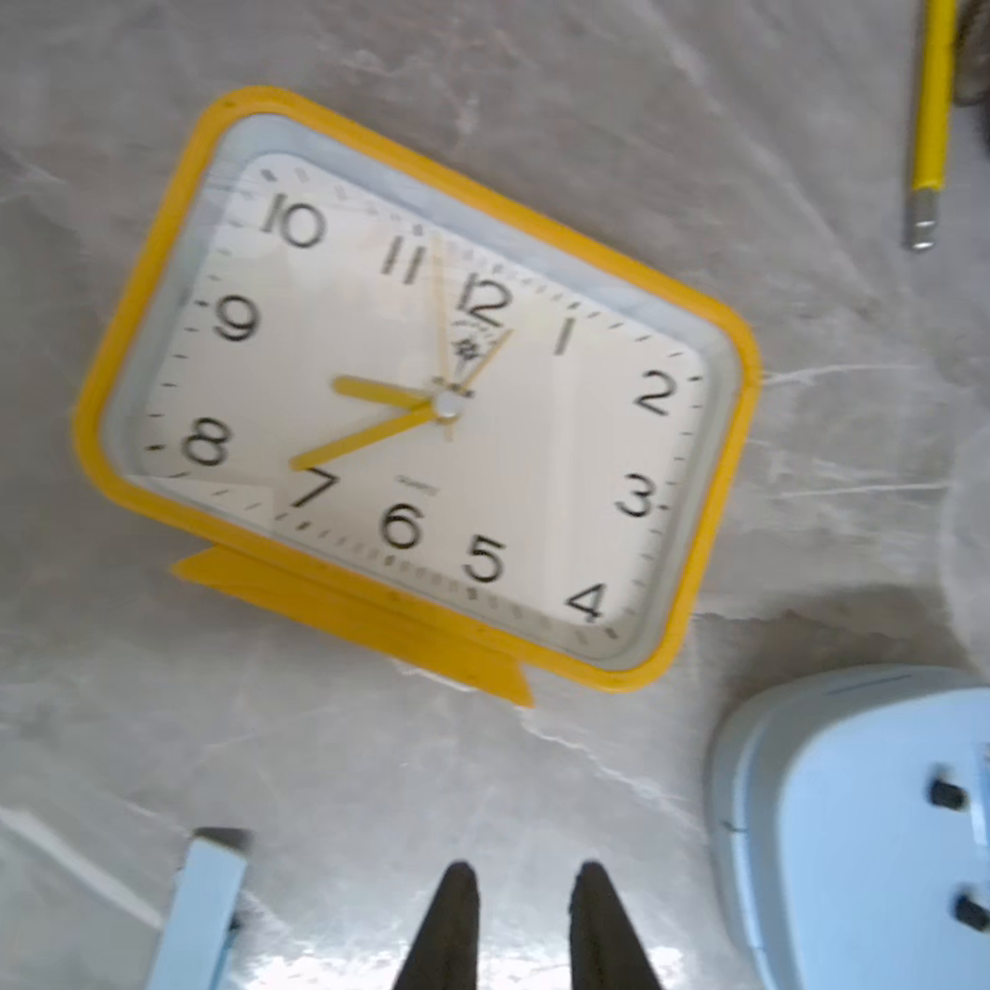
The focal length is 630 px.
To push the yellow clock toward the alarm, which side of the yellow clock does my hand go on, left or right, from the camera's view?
left
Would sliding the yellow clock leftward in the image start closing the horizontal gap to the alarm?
no
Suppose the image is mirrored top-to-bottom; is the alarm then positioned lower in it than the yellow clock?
no
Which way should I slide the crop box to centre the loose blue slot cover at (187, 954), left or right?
left
